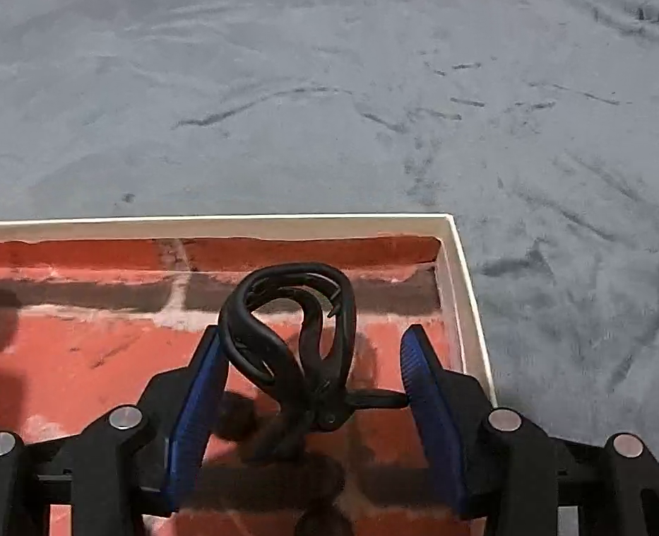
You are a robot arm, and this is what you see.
Looking through the camera, the surface at x=342, y=264 is about 19.3 cm away.
When the surface at x=358, y=329 and the surface at x=121, y=414 are compared by distance to the camera, the closer is the surface at x=121, y=414.
The depth gap between the surface at x=251, y=403 and the farther surface at x=66, y=290 is 2.9 cm.
The surface at x=358, y=329 and the surface at x=320, y=74 are 19.6 cm apart.
